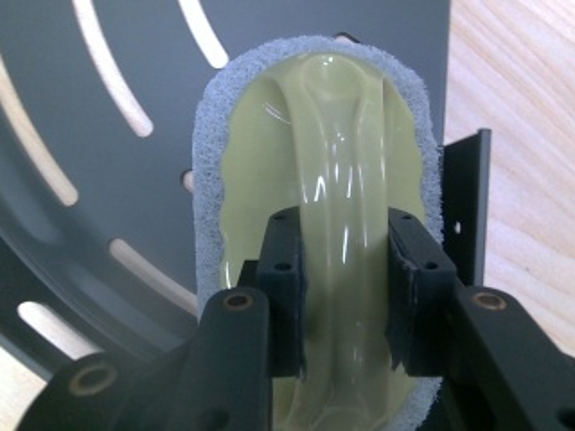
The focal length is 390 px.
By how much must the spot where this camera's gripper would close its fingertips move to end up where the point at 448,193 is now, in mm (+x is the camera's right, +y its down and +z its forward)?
(46, -17, 30)

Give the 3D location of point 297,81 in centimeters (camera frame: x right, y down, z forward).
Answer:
(0.2, -3.0, 8.8)

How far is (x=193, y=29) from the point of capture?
0.154m

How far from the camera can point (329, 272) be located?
8.4 cm

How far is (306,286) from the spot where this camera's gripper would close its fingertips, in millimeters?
30

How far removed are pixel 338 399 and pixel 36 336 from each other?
0.341 ft

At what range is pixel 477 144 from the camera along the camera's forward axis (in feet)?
0.392

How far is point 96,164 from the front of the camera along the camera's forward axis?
15.7cm

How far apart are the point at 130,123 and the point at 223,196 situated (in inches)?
2.92

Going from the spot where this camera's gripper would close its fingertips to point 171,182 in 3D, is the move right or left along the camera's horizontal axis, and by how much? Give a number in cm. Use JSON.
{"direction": "left", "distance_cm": 6.0}

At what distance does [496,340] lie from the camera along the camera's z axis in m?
0.059

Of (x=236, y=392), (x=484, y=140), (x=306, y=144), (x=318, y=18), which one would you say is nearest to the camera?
(x=236, y=392)

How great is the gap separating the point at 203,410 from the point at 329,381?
4.5 cm

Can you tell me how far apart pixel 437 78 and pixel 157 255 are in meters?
0.133

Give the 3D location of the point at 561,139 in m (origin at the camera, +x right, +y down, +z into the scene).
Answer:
(0.114, -0.032, 0.156)

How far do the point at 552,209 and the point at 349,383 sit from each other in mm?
127

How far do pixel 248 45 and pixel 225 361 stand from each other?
5.17 inches

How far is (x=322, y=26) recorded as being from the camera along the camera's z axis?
15.3 cm

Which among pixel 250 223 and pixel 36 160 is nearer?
pixel 250 223

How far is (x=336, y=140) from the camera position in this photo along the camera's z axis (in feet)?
0.282

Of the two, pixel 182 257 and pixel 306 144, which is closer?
pixel 306 144

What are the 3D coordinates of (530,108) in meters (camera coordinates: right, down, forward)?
(0.100, -0.044, 0.156)

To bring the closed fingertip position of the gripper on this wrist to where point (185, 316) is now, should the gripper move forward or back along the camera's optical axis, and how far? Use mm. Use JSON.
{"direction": "forward", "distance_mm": 48}

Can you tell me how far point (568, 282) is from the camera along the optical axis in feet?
0.524

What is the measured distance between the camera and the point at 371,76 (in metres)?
0.090

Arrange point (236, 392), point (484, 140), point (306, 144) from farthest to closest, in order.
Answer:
point (484, 140), point (306, 144), point (236, 392)
